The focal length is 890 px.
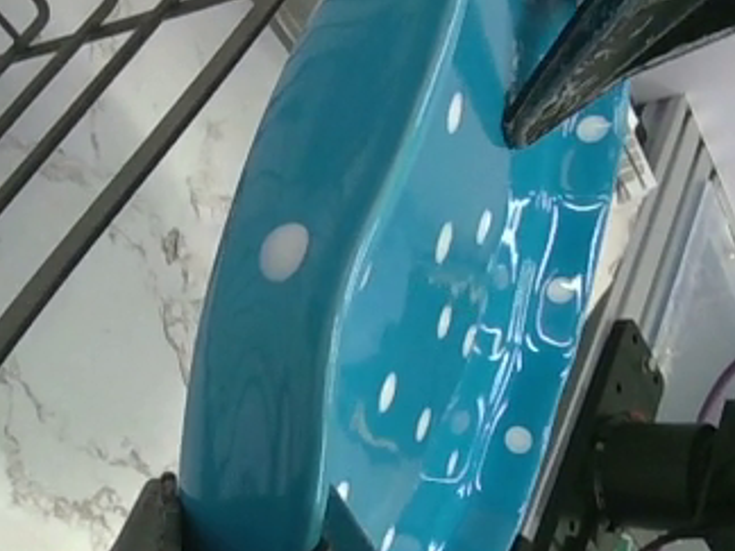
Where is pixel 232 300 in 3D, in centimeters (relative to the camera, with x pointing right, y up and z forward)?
(-1.8, -0.3, 12.0)

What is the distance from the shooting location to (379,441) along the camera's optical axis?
20.3cm

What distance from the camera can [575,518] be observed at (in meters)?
0.510

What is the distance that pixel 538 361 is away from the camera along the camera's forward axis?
260mm

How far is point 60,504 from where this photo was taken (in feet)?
0.883

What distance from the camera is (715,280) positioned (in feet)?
2.392

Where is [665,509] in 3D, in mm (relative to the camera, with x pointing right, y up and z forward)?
(163, -129, 498)

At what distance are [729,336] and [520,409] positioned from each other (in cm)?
54.9

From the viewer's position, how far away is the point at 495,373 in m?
0.253

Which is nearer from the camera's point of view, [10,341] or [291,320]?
[291,320]

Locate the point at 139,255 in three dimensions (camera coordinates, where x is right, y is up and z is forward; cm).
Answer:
(-7.9, 0.7, 30.5)

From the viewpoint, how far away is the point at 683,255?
0.680 metres

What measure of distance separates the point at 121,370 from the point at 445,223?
137 millimetres

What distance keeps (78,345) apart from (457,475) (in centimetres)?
12.8

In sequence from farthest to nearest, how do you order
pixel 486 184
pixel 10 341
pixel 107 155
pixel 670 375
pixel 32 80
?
pixel 670 375 > pixel 107 155 > pixel 32 80 > pixel 486 184 > pixel 10 341

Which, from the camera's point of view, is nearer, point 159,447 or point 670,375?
point 159,447

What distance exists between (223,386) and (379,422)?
0.293ft

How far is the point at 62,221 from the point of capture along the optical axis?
283 mm

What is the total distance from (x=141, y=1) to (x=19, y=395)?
0.482ft

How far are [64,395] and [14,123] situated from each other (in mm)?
86

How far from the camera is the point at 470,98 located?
198mm

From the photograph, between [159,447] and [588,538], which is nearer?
[159,447]

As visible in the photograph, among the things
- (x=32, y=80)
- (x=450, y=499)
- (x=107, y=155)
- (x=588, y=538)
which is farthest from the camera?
(x=588, y=538)
